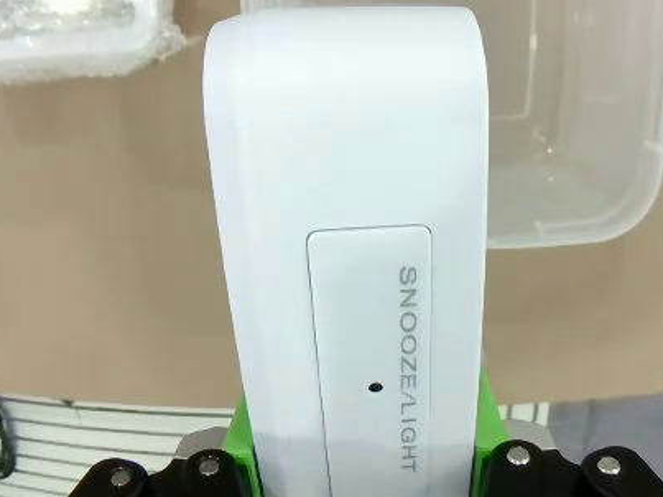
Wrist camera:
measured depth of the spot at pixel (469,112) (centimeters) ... 9
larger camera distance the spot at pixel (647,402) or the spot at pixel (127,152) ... spot at pixel (647,402)
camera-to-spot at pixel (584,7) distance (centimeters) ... 33
